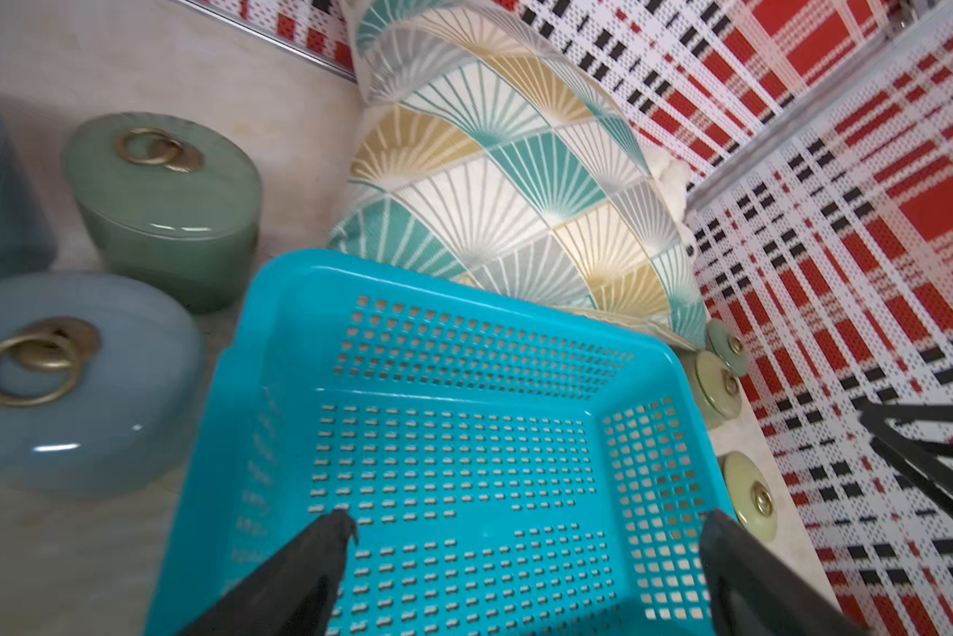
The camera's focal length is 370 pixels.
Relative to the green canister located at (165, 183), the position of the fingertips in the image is lower.
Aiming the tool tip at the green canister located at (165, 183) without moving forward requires 0.181 m left and 0.062 m up.
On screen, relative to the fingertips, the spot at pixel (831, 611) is lower.
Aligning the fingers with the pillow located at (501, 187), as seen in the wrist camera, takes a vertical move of 0.049 m up.
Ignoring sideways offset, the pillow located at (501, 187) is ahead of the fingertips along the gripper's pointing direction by 0.213 m.
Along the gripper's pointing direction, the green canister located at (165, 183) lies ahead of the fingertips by 0.136 m.
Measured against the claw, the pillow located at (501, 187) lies left.
